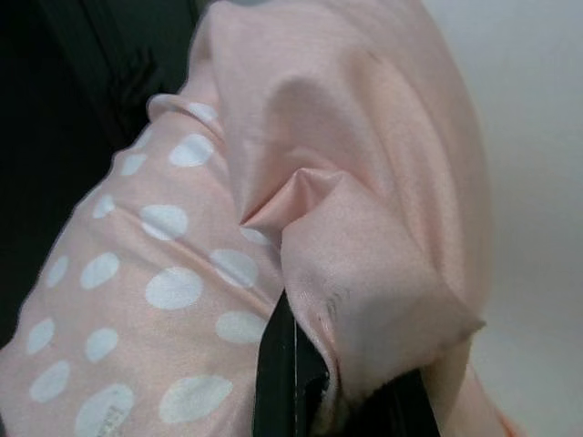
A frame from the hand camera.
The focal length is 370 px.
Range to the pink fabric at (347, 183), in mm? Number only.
76
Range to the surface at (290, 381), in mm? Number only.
64
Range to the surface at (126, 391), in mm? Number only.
94
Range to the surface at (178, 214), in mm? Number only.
121
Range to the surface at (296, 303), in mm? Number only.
72
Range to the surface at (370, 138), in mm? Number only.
87
